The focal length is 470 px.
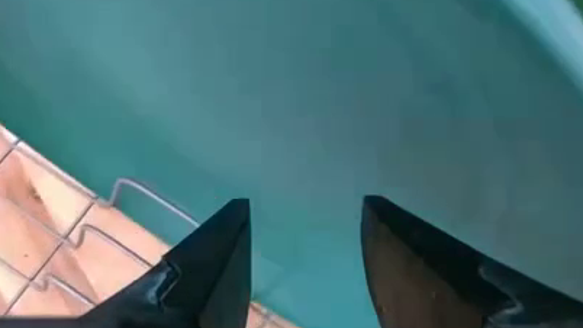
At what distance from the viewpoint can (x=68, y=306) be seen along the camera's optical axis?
0.887 feet

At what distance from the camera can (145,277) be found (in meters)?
0.069

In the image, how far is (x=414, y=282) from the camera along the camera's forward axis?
80mm

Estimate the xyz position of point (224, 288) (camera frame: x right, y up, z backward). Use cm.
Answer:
(-1.0, -1.9, -7.2)

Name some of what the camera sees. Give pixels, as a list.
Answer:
- teal plate (231,58)

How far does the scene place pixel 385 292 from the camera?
0.093 meters

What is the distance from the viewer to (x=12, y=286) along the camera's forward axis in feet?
0.886

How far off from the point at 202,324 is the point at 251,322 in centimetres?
23.4

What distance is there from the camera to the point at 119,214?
28.9cm

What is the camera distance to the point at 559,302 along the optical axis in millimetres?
64

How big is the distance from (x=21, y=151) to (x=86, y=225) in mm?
66

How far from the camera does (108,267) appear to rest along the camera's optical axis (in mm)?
279

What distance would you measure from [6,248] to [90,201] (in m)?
0.057

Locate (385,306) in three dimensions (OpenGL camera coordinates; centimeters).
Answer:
(1.8, -2.8, -9.4)
